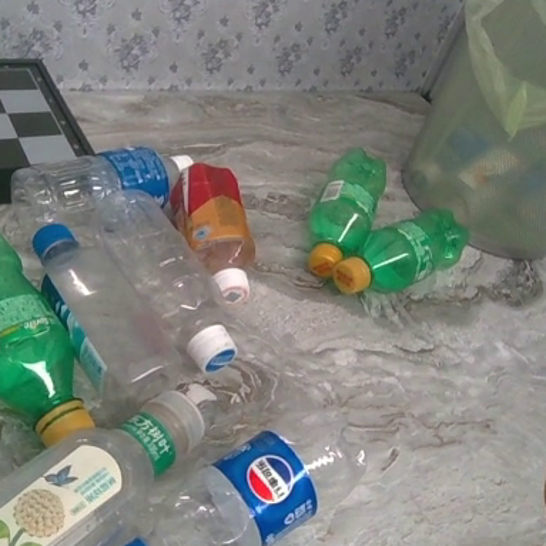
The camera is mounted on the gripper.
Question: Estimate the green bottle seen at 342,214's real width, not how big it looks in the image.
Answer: My estimate is 56 millimetres.

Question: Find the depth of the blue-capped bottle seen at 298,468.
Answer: Roughly 320 millimetres from the viewpoint.

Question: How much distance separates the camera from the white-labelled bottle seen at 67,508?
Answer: I'd estimate 270 millimetres.

